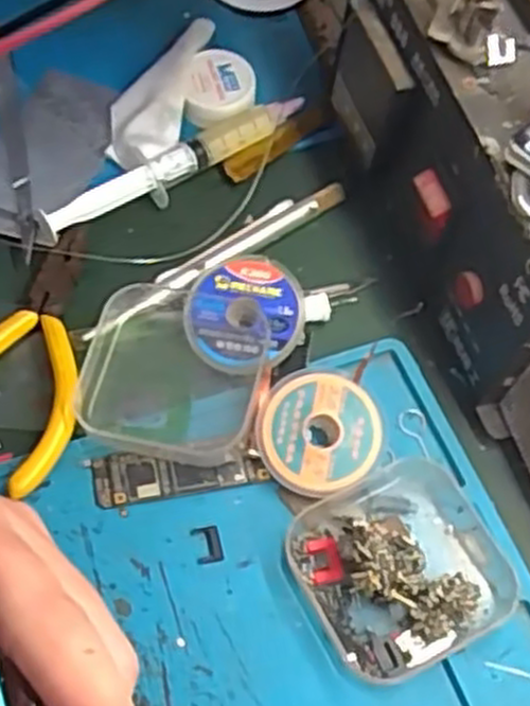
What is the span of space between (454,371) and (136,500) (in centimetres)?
13.4

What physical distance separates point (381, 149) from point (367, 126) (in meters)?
0.012

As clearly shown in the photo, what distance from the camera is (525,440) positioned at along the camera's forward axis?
29.5 cm

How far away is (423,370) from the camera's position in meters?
0.329

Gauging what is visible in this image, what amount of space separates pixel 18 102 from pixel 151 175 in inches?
2.99

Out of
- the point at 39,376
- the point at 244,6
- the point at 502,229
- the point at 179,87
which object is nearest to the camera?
the point at 502,229

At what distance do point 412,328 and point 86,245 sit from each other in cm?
13.5

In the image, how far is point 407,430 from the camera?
31.1 cm

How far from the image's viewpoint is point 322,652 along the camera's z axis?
0.268 meters

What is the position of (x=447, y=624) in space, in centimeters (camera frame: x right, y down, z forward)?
(5.8, 8.7, 26.1)

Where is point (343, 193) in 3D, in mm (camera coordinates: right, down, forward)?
(34, -68, 364)

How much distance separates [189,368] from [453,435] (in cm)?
10.4

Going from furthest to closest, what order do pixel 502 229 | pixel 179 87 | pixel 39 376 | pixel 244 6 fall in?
pixel 244 6 → pixel 179 87 → pixel 39 376 → pixel 502 229

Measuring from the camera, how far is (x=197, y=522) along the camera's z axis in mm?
286

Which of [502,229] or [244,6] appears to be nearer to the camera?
[502,229]

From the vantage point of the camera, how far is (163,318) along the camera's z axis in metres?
0.325

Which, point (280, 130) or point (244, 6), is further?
point (244, 6)

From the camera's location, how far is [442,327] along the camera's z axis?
0.321 meters

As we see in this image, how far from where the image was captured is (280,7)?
1.377 ft

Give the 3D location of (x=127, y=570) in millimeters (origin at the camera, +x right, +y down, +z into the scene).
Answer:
(-47, 74, 276)

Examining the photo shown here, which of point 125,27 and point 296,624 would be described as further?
point 125,27

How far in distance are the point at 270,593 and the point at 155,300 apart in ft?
0.396

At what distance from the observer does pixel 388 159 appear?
1.070ft
